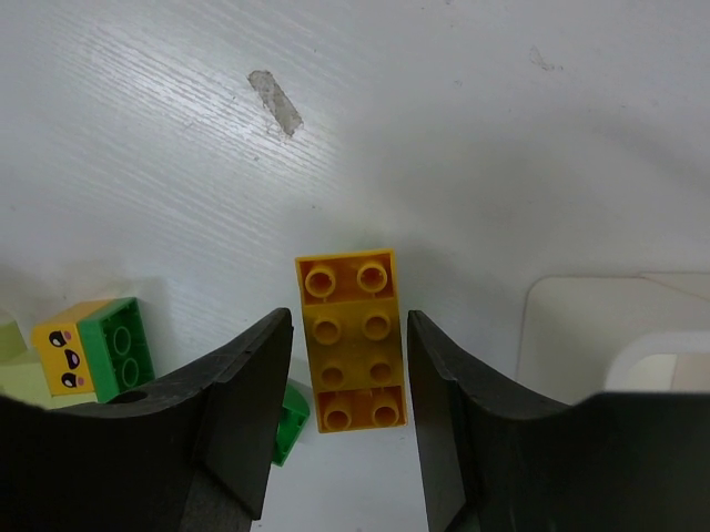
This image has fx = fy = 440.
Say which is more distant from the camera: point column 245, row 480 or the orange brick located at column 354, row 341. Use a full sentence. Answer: Of point column 245, row 480 and the orange brick located at column 354, row 341, the more remote from the camera is the orange brick located at column 354, row 341.
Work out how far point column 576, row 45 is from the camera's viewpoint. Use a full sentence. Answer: Point column 576, row 45 appears at a camera distance of 185 mm.
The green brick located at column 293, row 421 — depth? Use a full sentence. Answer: The green brick located at column 293, row 421 is at a depth of 201 mm.
